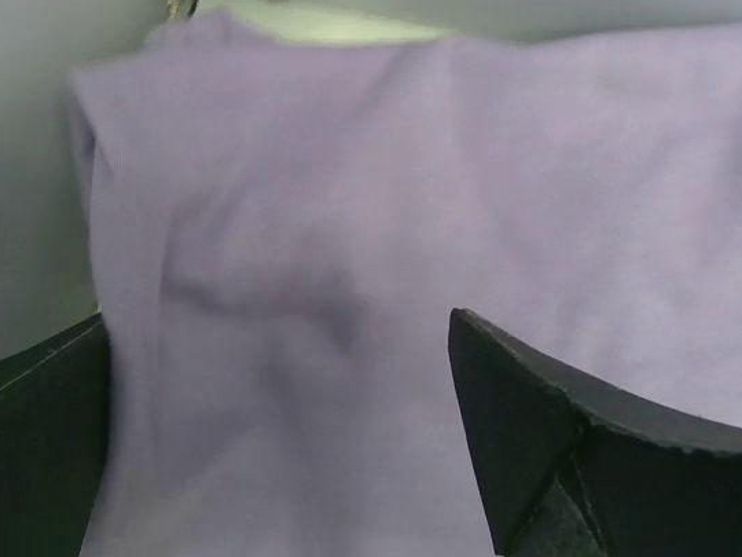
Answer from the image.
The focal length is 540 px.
- fingertip plane to the cloth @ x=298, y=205 (centimetres): 5.2
